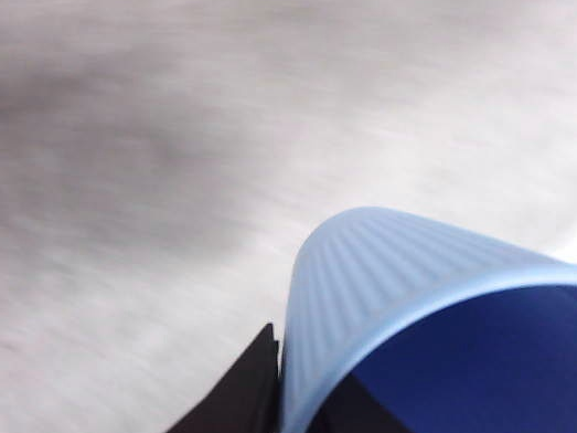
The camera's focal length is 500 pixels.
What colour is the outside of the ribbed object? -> Light blue
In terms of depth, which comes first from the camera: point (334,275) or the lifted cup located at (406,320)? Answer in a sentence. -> Pretty sure it's the lifted cup located at (406,320).
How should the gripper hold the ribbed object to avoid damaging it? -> Grip gently, without squeezing hard
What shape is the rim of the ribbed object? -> Round and curved
